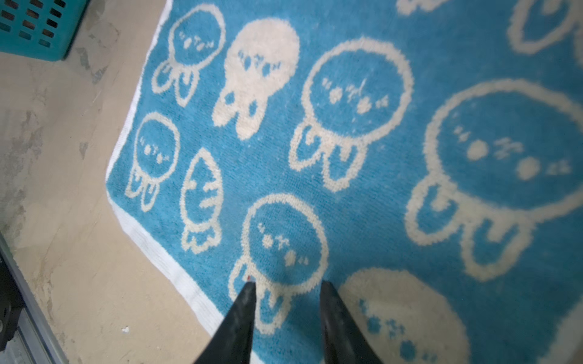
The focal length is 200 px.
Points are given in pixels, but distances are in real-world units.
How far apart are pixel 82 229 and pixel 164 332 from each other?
13.6 cm

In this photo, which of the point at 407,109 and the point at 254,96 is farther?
the point at 254,96

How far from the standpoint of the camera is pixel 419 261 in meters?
0.083

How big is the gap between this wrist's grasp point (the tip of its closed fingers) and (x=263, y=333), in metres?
0.035

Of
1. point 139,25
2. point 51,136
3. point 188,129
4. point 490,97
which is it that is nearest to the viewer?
point 490,97

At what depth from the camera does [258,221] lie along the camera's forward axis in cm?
11.6

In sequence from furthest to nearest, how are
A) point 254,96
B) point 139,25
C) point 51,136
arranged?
1. point 51,136
2. point 139,25
3. point 254,96

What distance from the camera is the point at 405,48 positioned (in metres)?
0.089

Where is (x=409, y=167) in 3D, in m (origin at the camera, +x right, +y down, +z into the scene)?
(0.050, -0.005, 0.086)

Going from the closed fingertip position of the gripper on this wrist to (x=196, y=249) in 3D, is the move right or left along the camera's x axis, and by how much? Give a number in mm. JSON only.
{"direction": "left", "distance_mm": 60}

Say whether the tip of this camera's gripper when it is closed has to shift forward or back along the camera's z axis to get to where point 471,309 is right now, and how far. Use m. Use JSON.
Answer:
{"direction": "back", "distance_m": 0.018}

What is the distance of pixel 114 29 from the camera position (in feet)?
0.648

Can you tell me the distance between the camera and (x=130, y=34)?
18.6 centimetres

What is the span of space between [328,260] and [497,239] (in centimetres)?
6.4

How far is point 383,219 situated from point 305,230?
0.037 m

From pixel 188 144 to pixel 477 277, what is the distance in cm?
16.2

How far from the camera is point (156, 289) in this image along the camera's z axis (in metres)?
0.153

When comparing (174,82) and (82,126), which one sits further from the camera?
(82,126)

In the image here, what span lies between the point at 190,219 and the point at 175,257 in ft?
0.101

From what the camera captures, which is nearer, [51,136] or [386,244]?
[386,244]

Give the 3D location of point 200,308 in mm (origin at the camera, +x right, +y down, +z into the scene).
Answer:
(-58, 80, 135)

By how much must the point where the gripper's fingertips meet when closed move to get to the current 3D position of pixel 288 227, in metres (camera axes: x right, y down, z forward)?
(0.001, -0.026, 0.014)

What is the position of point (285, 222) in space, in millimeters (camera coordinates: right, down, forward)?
(-1, 22, 109)

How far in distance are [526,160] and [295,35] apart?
110 mm

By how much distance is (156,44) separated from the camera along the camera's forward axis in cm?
16.5

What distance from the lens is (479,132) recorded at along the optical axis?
3.01 inches

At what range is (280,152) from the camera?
0.363ft
